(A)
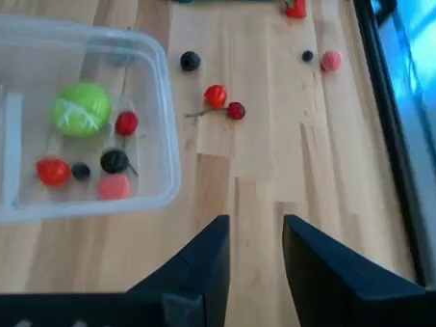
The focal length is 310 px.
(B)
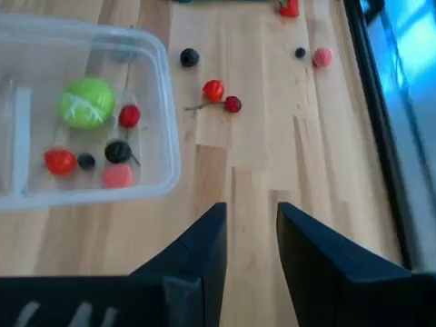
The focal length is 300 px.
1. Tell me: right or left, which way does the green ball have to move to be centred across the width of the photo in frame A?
right
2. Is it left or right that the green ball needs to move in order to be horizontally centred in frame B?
right
